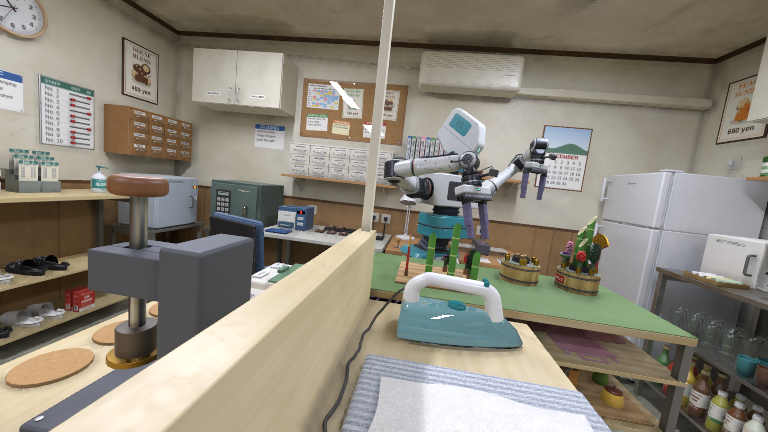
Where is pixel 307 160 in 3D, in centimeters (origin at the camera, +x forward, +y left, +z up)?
(253.1, 66.1, 48.0)

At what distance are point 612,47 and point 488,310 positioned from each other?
267.1 centimetres

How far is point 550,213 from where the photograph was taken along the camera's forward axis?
2.518 meters

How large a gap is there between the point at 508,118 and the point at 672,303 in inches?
67.92

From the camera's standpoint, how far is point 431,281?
2.124ft

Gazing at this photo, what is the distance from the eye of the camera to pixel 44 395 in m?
0.396

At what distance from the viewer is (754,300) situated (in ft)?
4.264

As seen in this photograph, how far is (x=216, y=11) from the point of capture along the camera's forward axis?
92.59 inches

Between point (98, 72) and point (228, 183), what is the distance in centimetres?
118.5

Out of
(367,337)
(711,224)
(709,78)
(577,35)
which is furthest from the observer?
(709,78)

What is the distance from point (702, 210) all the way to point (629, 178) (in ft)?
1.449

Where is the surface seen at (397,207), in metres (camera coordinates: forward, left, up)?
(2.684, -0.124, 0.078)

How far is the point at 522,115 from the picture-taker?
8.109 ft

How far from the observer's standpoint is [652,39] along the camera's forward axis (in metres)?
2.083

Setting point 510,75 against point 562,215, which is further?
point 562,215

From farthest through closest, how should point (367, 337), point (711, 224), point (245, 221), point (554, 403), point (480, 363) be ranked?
point (711, 224)
point (245, 221)
point (367, 337)
point (480, 363)
point (554, 403)

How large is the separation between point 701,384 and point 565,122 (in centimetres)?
189.5

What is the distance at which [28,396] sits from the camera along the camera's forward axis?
1.284ft

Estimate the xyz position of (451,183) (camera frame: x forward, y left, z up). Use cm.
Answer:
(145.9, -33.6, 16.2)

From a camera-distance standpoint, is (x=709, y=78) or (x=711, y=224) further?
(x=709, y=78)

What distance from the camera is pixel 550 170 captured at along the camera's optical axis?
2.476m

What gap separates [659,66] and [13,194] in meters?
4.403

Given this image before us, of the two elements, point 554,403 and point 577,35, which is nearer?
point 554,403
